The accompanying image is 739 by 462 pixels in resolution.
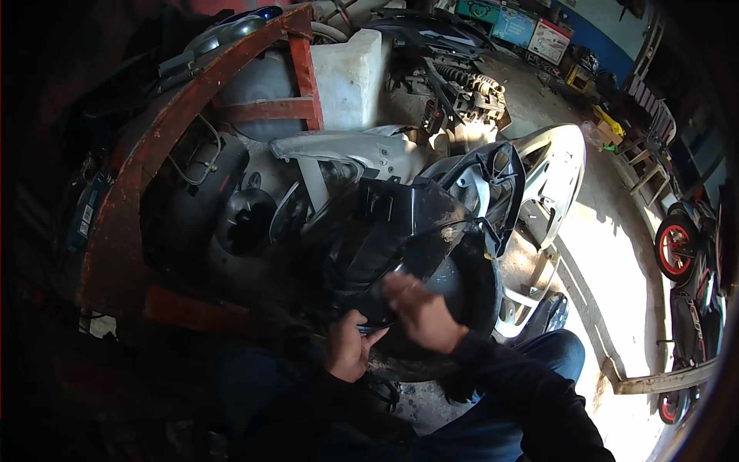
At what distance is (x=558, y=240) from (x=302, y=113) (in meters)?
1.202

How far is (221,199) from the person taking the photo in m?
0.693

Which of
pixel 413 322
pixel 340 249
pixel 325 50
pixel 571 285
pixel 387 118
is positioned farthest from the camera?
pixel 387 118

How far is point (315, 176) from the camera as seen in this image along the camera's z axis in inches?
25.03

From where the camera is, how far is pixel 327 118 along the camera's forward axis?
0.850 m

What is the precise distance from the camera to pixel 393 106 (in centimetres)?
112.7

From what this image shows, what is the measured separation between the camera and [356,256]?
17.36 inches

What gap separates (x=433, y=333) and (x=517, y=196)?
0.553 meters

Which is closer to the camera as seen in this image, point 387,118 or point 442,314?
point 442,314

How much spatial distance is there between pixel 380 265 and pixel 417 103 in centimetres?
105.5

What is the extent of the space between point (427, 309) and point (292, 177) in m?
0.790

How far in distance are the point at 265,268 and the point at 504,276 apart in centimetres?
87.0

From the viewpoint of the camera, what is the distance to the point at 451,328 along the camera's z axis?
0.338 meters

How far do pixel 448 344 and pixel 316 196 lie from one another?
1.659 feet

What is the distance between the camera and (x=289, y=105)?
0.703 metres

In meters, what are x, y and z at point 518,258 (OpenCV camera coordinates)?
(0.592, 0.081, 0.837)

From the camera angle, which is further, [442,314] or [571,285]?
[571,285]

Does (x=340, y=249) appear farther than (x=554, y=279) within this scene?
No

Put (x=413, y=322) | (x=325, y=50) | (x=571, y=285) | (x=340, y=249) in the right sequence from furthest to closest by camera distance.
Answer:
(x=571, y=285) → (x=325, y=50) → (x=340, y=249) → (x=413, y=322)

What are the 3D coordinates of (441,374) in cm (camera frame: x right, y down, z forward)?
(15.6, 31.5, 47.0)

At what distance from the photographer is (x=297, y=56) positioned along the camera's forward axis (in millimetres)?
536

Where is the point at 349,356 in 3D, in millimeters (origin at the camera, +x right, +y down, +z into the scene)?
(-31, 154, 282)

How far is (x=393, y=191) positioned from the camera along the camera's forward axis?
442 millimetres
